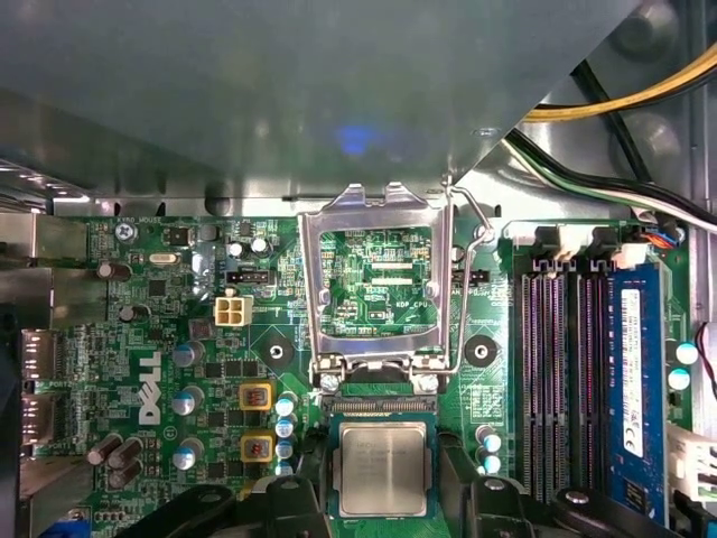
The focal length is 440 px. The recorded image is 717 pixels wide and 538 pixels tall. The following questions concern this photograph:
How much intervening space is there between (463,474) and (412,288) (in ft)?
0.223

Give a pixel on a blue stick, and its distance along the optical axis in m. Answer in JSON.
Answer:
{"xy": [635, 380], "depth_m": 0.143}

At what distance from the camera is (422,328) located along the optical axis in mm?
164

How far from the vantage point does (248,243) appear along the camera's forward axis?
16.2 centimetres

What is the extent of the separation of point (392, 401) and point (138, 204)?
4.81 inches

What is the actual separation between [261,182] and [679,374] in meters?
0.162

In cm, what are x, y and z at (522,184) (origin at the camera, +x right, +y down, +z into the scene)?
(6.5, -3.6, 17.5)

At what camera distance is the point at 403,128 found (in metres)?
0.098

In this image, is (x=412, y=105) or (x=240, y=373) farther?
(x=240, y=373)

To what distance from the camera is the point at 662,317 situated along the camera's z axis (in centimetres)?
13.3

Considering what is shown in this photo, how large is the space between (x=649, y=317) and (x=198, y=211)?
161 mm

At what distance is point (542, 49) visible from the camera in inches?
2.54

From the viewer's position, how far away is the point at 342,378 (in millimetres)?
160

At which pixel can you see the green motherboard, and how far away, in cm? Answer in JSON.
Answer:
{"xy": [157, 336], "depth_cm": 16.2}

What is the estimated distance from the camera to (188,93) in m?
0.080

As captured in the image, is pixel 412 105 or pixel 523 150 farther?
pixel 523 150

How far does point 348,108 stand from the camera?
87 mm

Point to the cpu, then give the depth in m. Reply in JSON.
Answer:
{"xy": [384, 467], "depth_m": 0.151}

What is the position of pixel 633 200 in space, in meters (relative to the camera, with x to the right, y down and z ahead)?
(0.102, -0.028, 0.164)
